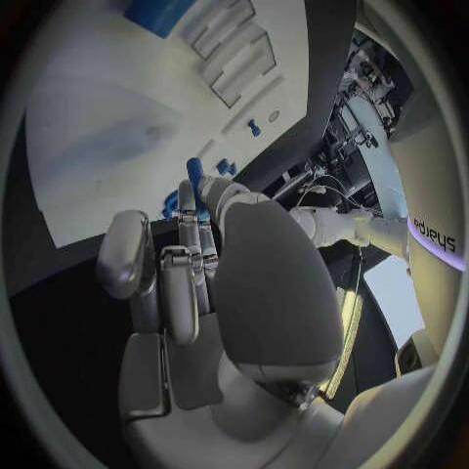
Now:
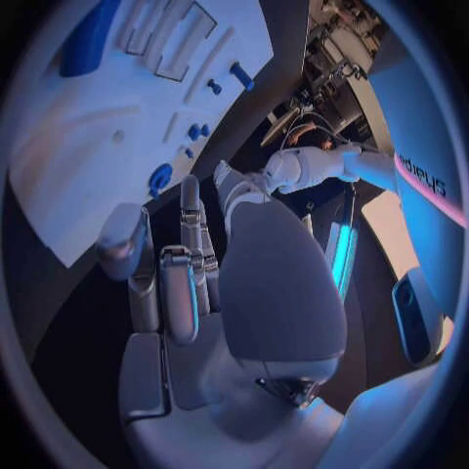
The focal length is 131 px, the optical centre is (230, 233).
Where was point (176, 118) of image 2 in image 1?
[211, 146]
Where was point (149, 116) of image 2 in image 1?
[188, 131]
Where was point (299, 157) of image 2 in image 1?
[315, 216]
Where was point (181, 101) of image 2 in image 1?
[220, 130]
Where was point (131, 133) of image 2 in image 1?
[166, 139]
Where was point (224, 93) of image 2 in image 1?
[259, 137]
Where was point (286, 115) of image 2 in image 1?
[299, 176]
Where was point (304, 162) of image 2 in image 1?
[319, 222]
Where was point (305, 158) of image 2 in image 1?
[320, 218]
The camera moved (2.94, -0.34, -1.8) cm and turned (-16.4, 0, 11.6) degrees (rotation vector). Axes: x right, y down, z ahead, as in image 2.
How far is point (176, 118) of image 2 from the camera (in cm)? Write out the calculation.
In image 1: (211, 146)
Lens distortion: too large to triangulate
Depth ~ 16.8 cm
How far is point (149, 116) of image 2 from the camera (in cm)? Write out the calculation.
In image 1: (188, 131)
Lens distortion: too large to triangulate
Depth ~ 12.5 cm
